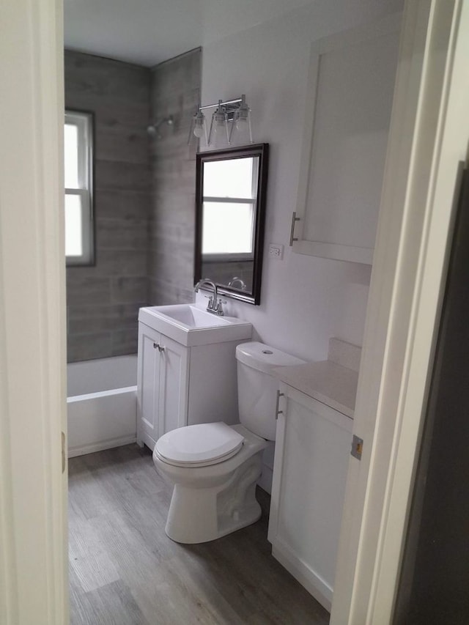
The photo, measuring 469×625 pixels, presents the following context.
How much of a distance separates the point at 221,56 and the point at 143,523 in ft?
8.53

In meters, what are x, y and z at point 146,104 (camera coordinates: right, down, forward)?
(-0.68, -1.59, 3.64)

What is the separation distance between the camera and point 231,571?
205 centimetres

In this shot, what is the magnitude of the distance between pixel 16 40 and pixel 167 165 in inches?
114

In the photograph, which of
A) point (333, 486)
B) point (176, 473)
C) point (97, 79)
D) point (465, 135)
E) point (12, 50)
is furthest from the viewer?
point (97, 79)

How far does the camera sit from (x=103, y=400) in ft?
9.64

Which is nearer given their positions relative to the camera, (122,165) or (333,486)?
(333,486)

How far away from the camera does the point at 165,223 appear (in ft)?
11.7

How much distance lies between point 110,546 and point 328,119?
6.60ft

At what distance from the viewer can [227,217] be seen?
283cm

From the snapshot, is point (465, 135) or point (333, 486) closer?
point (465, 135)

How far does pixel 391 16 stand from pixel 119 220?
2.65m

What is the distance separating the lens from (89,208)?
11.7ft

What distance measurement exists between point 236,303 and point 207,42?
5.19ft

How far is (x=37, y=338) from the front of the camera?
0.76 metres

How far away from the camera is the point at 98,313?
373 cm

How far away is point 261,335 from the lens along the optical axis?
2656 mm

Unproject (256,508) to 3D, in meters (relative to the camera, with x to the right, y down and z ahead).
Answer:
(0.11, 1.00, 2.42)

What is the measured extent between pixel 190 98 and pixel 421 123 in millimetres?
2404

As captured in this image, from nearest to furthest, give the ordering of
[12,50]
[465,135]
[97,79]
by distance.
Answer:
[12,50] → [465,135] → [97,79]

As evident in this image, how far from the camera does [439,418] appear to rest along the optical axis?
122cm

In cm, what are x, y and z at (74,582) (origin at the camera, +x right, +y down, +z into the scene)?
(-65, 110, 192)

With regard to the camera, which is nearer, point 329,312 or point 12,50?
point 12,50
